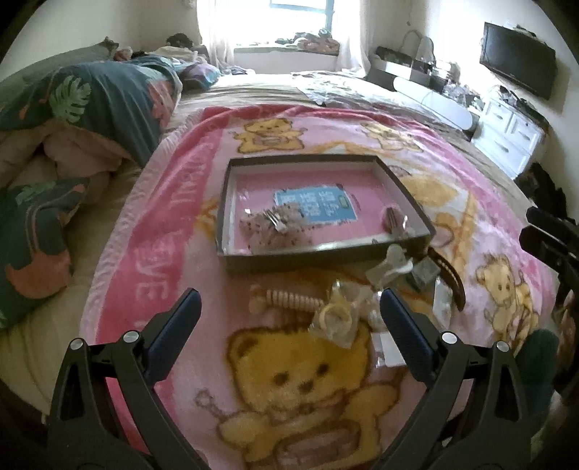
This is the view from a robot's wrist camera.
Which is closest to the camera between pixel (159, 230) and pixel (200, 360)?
Pixel (200, 360) is nearer the lens.

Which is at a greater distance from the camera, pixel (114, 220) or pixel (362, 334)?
Pixel (114, 220) is farther.

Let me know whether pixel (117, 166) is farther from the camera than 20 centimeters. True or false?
True

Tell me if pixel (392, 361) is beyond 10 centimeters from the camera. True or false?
True

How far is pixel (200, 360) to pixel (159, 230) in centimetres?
21.6 centimeters or so.

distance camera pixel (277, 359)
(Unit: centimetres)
Roughly 19.3 centimeters from the viewpoint.

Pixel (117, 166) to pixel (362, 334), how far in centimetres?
I get 62.5 centimeters.

